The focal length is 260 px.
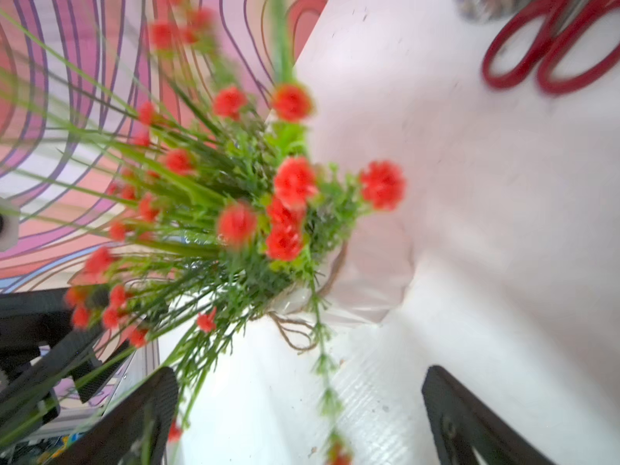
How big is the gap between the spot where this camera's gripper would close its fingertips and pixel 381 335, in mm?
99

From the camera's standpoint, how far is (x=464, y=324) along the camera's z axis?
0.147m

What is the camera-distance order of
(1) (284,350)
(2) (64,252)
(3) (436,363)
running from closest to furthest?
(3) (436,363) → (1) (284,350) → (2) (64,252)

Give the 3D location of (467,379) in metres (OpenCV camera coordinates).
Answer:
(0.083, 0.072, 0.140)

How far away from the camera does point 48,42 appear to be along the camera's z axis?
0.921 feet

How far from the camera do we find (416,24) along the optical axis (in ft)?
0.749

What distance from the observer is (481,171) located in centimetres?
16.2

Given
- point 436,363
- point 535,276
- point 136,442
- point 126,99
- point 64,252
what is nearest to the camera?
point 136,442

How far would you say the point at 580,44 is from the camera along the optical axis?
0.467 ft

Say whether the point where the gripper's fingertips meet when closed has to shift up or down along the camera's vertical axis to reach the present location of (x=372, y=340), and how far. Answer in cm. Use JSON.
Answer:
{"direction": "down", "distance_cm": 1.9}

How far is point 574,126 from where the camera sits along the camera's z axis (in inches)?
5.39

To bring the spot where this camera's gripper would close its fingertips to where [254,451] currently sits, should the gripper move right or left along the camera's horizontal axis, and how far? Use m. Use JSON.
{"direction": "left", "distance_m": 0.049}

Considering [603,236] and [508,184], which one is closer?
[603,236]

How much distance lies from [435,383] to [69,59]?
1.479 ft

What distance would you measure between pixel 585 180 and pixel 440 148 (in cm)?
7.6

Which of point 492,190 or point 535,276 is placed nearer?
point 535,276

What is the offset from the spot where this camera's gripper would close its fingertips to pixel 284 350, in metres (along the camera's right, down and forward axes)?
(-0.022, 0.051, 0.145)

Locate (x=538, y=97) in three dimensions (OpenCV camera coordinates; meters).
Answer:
(0.129, -0.071, 0.151)

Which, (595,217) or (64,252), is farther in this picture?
(64,252)

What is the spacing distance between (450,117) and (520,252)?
0.319 feet

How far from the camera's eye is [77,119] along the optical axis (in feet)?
1.073

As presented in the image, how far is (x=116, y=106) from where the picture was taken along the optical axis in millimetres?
338

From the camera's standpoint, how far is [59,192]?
366 mm

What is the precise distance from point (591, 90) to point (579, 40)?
30 millimetres

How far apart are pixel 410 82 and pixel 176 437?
0.459m

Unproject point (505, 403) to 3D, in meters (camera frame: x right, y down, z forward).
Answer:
(0.093, 0.076, 0.127)
